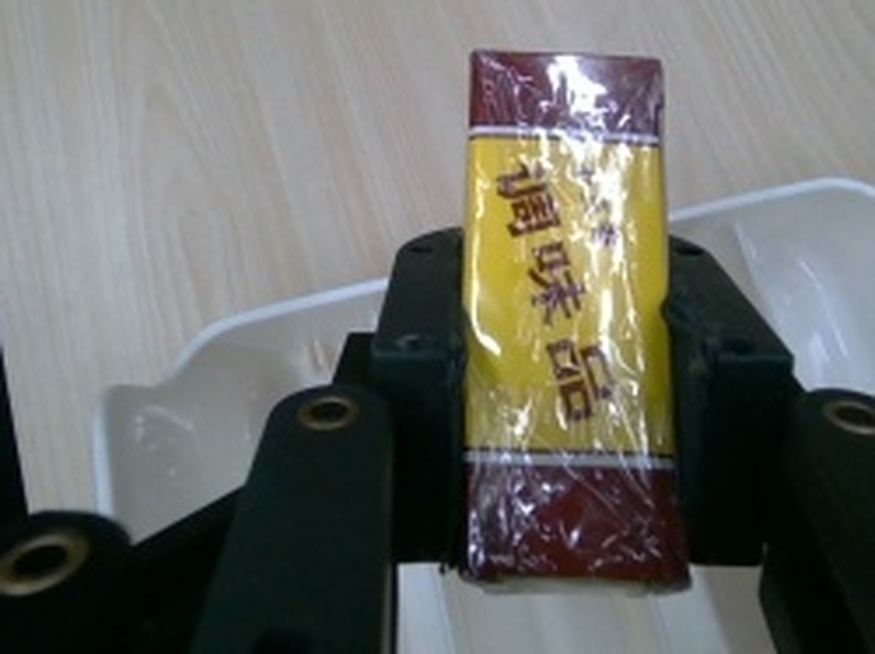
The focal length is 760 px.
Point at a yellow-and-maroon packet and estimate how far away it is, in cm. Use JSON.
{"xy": [572, 498], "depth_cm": 7.9}
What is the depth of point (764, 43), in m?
0.309
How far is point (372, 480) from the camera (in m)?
0.061
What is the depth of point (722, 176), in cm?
29.0
